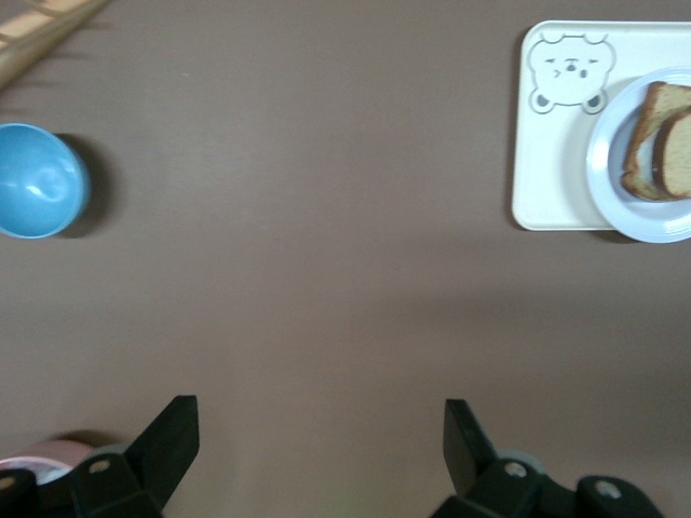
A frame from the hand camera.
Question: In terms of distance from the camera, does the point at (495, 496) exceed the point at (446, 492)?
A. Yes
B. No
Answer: B. No

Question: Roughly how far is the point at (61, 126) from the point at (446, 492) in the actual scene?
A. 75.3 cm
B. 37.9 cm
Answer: A. 75.3 cm

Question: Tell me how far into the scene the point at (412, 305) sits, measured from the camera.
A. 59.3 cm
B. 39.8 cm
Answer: A. 59.3 cm

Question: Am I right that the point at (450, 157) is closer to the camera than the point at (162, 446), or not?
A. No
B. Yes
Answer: A. No

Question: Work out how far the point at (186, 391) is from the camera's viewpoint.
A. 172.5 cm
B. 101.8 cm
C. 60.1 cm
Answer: C. 60.1 cm

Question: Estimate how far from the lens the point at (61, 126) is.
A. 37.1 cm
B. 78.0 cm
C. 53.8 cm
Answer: C. 53.8 cm

